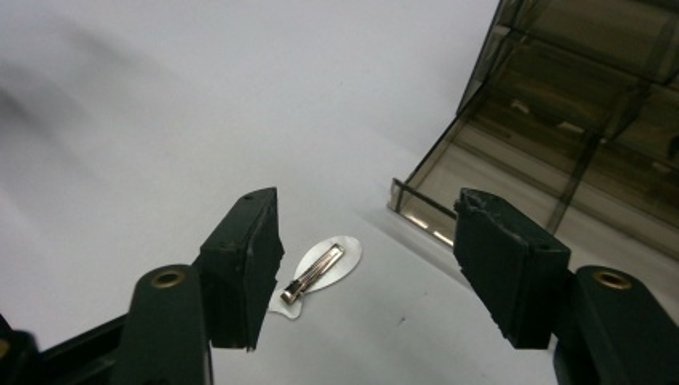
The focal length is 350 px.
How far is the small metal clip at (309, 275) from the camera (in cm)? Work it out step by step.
Physical size ≈ 4.1 cm
Endpoints: (284, 301), (340, 245)
Size in pixels = √((340 − 284)² + (301 − 245)²) = 79 px
Depth = focal length × physical size ÷ size in pixels = 350 × 4.1 ÷ 79 = 18.2 cm
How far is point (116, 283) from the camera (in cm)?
17.9
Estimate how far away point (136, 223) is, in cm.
19.8
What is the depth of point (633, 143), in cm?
18.0
